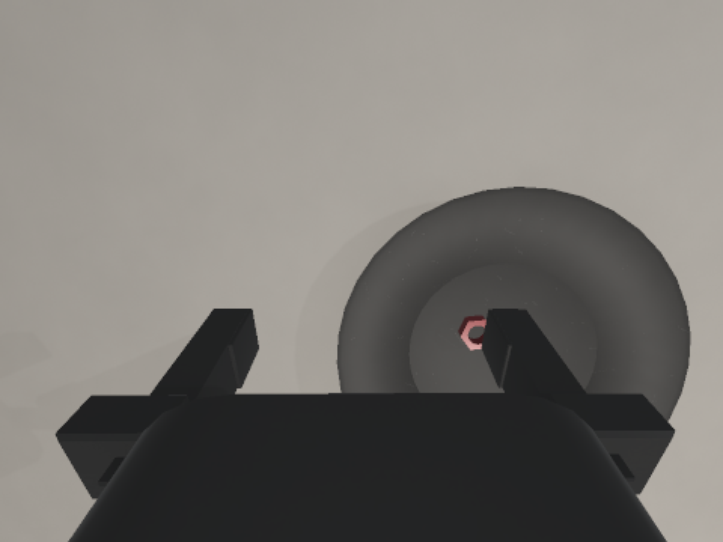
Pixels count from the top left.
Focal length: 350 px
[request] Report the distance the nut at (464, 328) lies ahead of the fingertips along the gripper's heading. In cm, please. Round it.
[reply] 5 cm more.
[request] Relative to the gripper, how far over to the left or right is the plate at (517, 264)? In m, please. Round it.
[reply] 0.08 m right.
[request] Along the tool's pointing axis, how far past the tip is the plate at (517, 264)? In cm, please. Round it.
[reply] Approximately 7 cm.
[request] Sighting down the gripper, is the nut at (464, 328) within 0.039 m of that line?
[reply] No
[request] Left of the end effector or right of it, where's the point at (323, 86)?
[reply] Left, that's it.
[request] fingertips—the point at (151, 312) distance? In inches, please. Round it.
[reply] I estimate 6 in.
